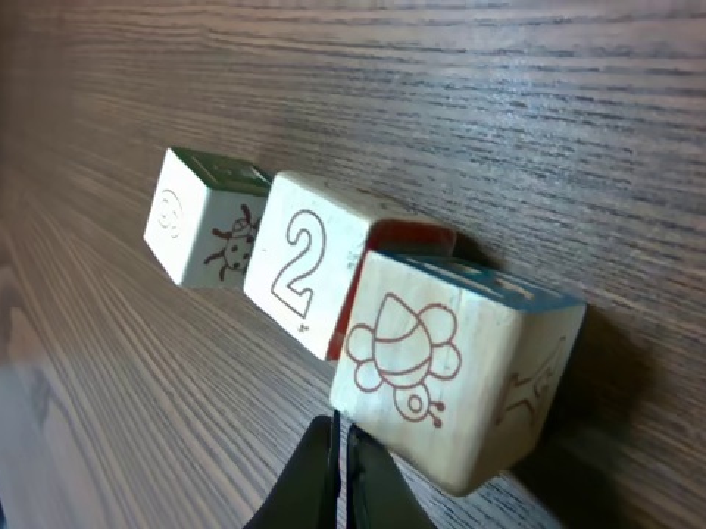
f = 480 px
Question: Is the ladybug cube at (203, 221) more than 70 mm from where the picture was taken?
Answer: yep

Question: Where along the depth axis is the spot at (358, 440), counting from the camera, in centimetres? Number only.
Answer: 8.0

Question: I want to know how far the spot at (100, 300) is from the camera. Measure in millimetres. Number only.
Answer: 252

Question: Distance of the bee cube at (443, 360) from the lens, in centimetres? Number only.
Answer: 7.1

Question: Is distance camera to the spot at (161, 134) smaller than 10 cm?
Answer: nope

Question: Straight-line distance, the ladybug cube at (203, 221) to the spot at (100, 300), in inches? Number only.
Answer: 6.4

